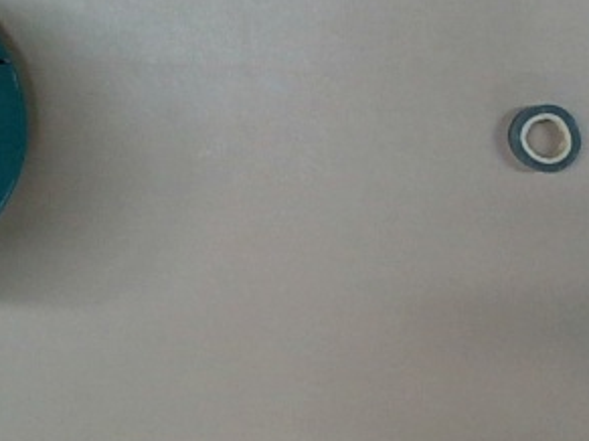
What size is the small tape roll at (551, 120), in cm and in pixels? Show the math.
Actual size: about 5.6 cm
Edges: (509, 138), (579, 138)
Size in pixels = 579 - 509 = 70 px
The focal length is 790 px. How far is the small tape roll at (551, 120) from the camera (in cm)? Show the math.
Distance = focal length * actual size / size in pixels = 790 * 5.6 / 70 = 63.2 cm
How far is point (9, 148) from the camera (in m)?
0.59
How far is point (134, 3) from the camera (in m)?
0.61
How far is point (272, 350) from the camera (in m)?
0.65
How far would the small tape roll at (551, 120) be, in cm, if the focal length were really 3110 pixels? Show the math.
Distance = focal length * actual size / size in pixels = 3110 * 5.6 / 70 = 248.8 cm
